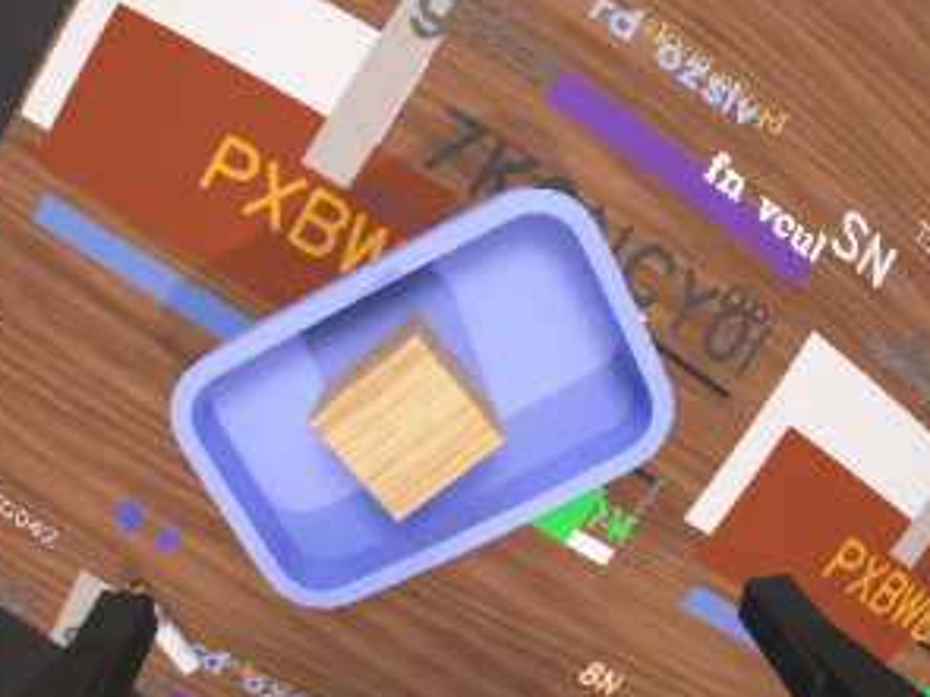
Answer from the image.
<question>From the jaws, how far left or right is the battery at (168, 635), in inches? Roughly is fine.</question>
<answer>4 in left or so.</answer>
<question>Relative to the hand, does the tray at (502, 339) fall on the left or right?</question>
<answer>Right, that's it.</answer>
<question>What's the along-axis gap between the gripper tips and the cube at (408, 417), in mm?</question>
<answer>110 mm more.</answer>
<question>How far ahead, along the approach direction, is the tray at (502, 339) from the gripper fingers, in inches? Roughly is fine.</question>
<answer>Something like 6 in.</answer>
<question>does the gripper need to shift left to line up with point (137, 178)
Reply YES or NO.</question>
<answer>YES.</answer>
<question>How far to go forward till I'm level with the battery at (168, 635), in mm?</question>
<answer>147 mm along the approach axis.</answer>
